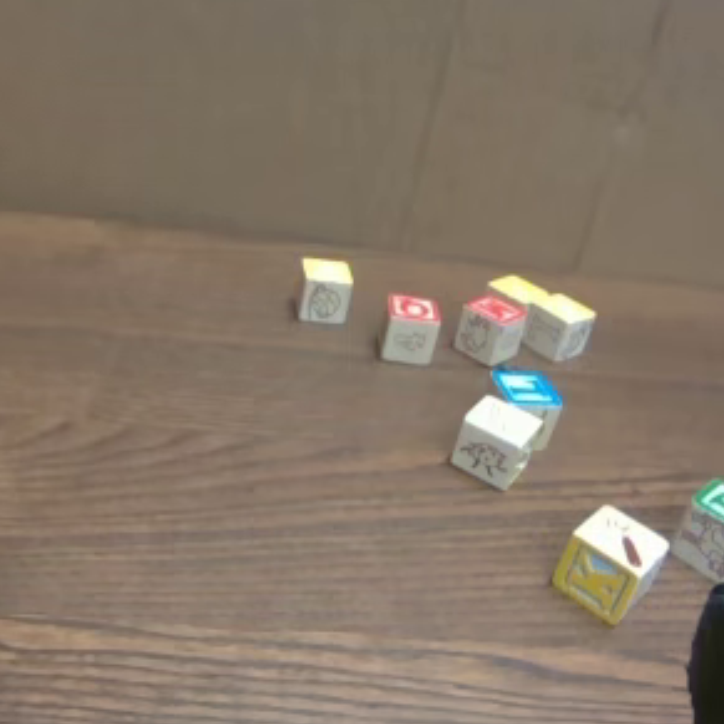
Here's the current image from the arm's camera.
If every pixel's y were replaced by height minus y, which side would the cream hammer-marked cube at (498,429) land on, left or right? Right
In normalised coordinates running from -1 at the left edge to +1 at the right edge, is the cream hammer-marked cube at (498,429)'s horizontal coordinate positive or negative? Positive
